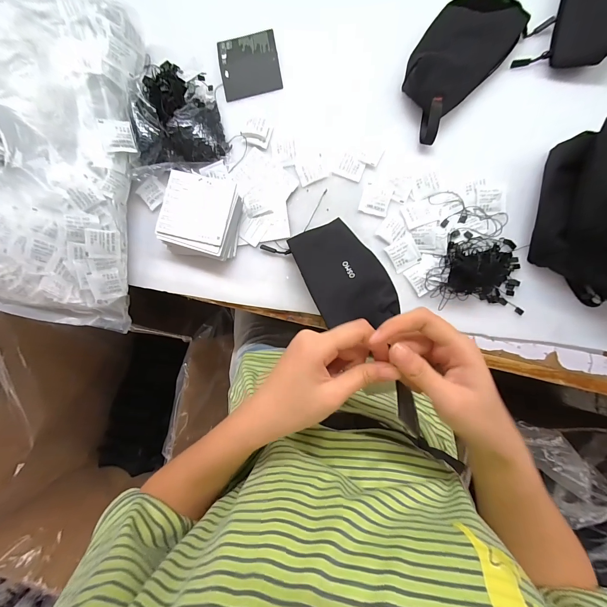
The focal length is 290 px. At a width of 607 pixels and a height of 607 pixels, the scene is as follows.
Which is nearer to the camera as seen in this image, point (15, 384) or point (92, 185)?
point (92, 185)

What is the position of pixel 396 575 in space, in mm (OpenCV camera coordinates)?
(61, 177, 186)

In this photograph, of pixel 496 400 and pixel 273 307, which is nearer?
pixel 496 400

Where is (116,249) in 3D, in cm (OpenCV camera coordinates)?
(-27.1, -7.8, 41.5)

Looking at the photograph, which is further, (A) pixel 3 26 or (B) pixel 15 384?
(B) pixel 15 384

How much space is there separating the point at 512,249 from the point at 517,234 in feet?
0.071

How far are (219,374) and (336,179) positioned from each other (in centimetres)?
52.8

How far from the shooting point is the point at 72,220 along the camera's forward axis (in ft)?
1.263

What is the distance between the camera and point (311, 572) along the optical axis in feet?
0.579

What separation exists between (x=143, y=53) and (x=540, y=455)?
103.5cm

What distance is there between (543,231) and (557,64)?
24.4 centimetres

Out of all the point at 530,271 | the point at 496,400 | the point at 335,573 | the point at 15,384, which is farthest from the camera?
the point at 15,384

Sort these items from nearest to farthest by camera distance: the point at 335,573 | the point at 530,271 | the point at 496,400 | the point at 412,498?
the point at 335,573, the point at 496,400, the point at 412,498, the point at 530,271

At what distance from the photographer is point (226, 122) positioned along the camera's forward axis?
0.441 metres

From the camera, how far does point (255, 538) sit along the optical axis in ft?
0.637

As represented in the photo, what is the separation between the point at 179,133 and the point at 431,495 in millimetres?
530

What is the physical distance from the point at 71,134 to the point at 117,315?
25.8 cm

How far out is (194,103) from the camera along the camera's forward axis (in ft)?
1.391

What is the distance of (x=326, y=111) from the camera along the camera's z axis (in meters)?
0.427

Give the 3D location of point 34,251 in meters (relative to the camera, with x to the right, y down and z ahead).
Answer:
(-0.364, -0.070, 0.387)

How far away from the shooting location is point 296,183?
0.424 meters

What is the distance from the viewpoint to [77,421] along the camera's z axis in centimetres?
85.6

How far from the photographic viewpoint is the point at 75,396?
2.694 ft
